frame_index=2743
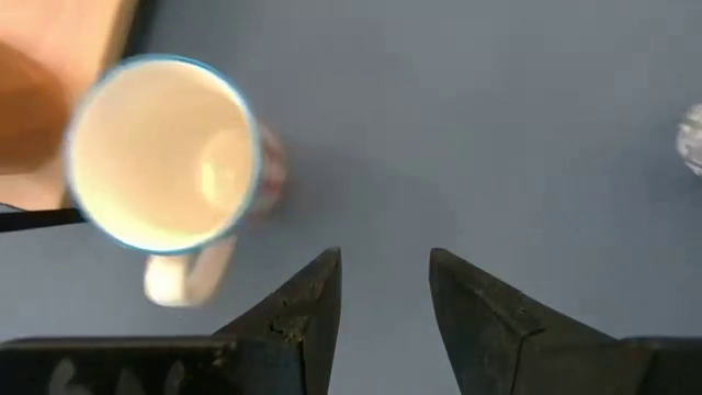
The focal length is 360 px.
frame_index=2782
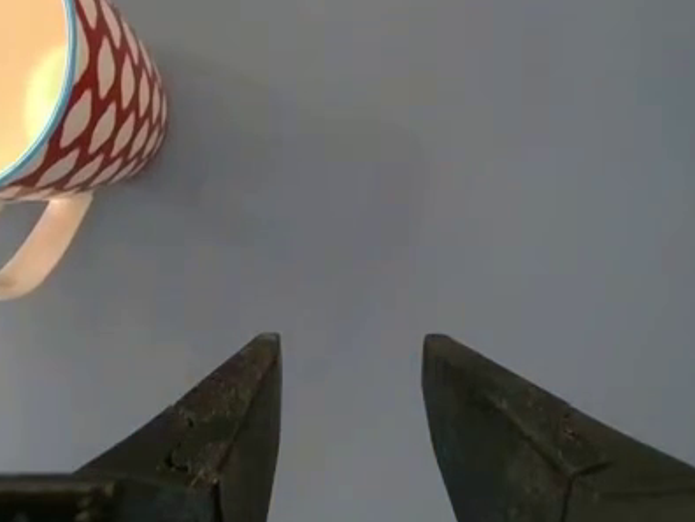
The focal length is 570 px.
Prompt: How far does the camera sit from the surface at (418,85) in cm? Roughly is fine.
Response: 23

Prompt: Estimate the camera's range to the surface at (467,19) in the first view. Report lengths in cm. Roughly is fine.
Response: 24

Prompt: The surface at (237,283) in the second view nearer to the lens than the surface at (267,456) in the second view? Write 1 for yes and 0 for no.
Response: 0

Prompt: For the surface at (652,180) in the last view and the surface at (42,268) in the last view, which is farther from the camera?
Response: surface at (652,180) in the last view

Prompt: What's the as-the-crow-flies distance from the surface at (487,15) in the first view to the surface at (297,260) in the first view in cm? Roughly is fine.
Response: 21

